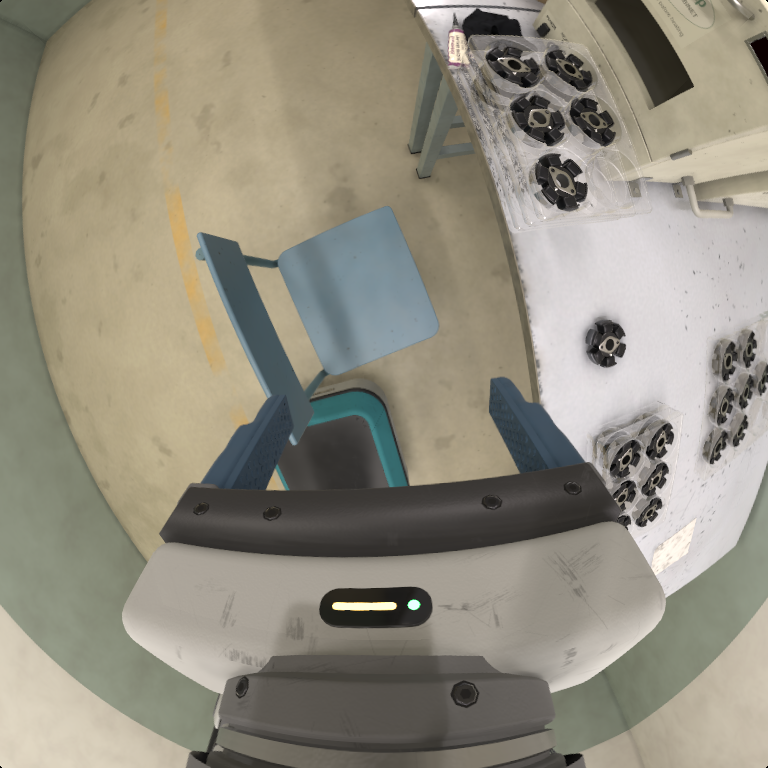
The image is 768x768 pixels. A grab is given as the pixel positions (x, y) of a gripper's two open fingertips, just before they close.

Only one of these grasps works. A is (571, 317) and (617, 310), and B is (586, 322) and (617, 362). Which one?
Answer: B

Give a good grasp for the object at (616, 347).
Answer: [[595, 371], [609, 313]]

